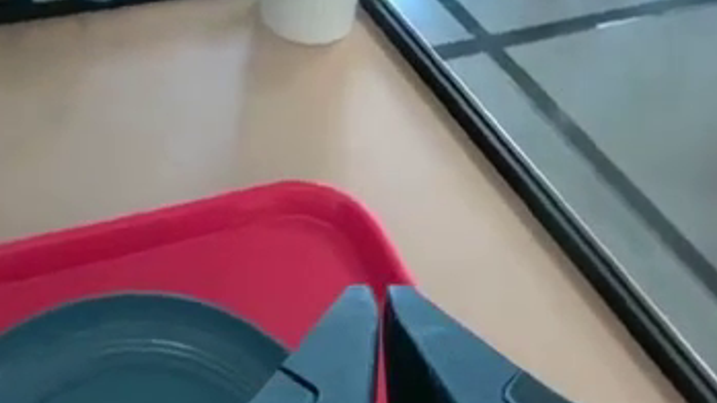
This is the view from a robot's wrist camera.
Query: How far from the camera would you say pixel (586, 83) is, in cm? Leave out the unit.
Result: 215
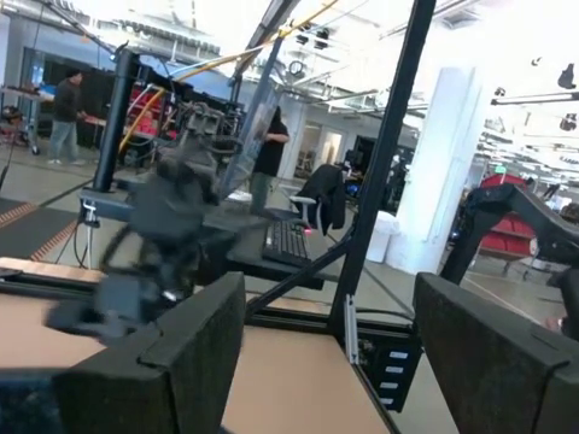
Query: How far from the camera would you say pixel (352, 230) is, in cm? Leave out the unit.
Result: 88
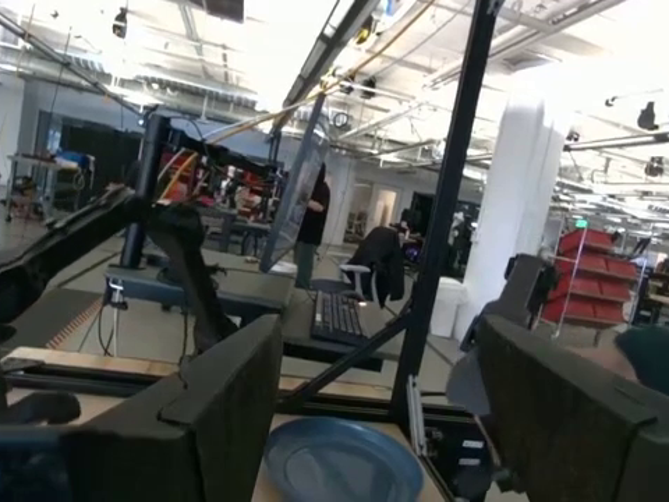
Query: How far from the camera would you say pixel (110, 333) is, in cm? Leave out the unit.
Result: 132
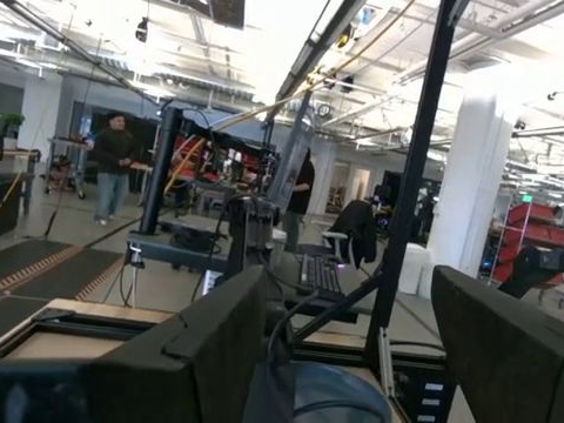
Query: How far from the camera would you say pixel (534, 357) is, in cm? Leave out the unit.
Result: 6
